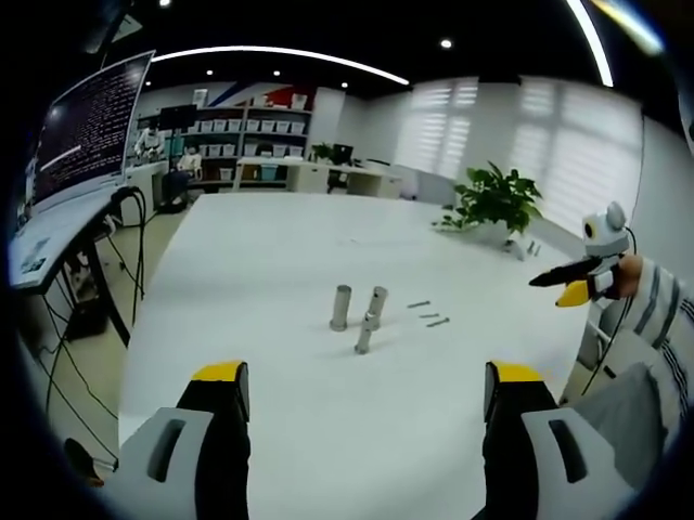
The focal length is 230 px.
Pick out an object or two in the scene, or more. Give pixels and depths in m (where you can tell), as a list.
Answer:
- upright pins [363, 338]: 0.272 m
- side desk [67, 234]
- cotter pins [431, 315]: 0.380 m

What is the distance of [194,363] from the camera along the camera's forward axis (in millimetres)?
198

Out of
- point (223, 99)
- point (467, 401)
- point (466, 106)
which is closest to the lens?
point (467, 401)

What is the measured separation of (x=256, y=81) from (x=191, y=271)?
5.470m

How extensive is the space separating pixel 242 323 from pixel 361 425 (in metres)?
0.203

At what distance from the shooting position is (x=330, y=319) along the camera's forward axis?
0.330 metres

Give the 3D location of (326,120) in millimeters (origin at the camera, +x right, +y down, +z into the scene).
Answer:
(-795, -3241, 4377)

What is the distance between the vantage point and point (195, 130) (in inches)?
127.26

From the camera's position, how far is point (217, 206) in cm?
69.0

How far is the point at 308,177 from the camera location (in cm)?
268.7

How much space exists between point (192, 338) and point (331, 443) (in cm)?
21.3

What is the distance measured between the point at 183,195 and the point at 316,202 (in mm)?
3304

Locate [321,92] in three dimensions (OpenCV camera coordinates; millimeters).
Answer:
(-920, -3885, 4037)

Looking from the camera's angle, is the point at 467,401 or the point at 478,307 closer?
the point at 467,401

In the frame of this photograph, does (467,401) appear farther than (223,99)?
No

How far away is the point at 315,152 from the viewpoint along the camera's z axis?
3016 millimetres

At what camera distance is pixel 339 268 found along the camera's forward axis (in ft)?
1.549

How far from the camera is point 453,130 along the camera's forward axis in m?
2.761
